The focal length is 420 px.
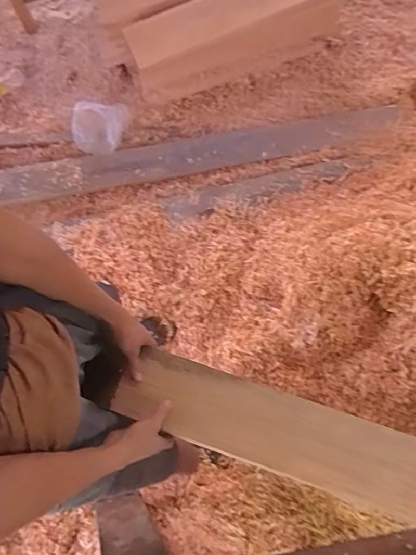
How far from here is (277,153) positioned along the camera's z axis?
1.566 meters

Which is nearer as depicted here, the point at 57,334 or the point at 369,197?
the point at 57,334

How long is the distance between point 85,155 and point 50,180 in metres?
0.163

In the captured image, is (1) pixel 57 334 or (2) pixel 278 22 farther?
(2) pixel 278 22

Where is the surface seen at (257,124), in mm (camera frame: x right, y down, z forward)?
(190, -593, 1613)

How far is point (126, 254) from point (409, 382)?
0.971 m

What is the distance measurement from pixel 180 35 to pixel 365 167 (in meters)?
0.839

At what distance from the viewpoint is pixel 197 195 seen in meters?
1.532

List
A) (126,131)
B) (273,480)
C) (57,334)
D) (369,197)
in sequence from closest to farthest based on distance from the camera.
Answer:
(57,334) → (273,480) → (369,197) → (126,131)

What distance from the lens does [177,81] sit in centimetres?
158.7

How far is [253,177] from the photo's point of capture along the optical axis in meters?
1.558

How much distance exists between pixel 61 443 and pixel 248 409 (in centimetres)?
33.1

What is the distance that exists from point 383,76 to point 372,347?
1.105 meters

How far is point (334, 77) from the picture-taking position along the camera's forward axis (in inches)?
65.61

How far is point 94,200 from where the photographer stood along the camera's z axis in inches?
61.96

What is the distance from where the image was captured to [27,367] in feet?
1.615

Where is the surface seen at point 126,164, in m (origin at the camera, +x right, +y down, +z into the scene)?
(-0.302, -0.417, 1.544)

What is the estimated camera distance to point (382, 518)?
1.078 metres

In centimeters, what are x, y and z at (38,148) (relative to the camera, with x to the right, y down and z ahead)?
(-66.4, -50.5, 163.3)

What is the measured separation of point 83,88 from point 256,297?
1124 millimetres

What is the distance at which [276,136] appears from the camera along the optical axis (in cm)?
158.1

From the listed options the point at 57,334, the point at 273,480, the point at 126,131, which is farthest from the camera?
the point at 126,131

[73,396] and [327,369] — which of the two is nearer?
[73,396]
